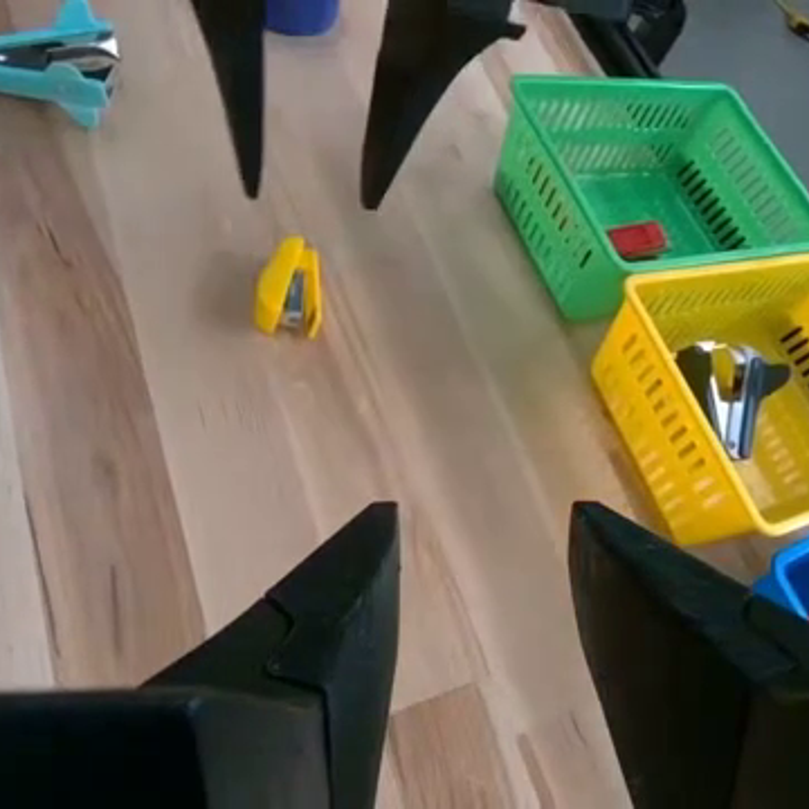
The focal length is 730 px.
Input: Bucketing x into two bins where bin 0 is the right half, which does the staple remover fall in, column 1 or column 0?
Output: Column 0
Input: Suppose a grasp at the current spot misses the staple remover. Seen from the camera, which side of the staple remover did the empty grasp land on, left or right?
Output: Left
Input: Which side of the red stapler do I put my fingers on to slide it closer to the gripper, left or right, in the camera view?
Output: Right
